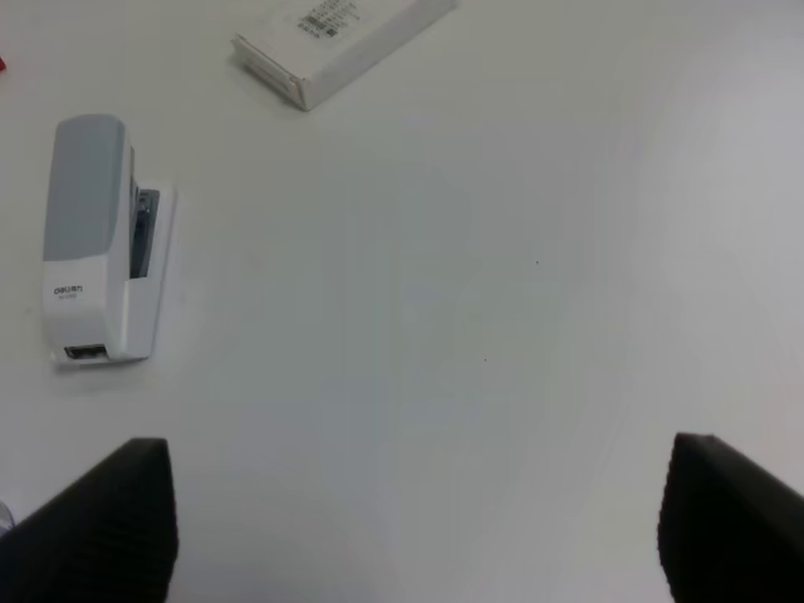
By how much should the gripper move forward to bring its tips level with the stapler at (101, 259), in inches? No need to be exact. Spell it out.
ten inches
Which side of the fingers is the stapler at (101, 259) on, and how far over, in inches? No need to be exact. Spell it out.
six inches left
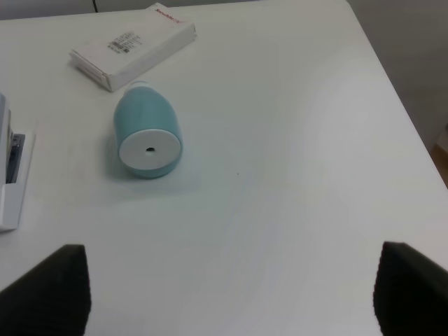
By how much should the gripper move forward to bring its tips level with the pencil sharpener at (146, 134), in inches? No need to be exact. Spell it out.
eleven inches
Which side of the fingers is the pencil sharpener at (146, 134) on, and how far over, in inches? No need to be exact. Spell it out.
three inches left
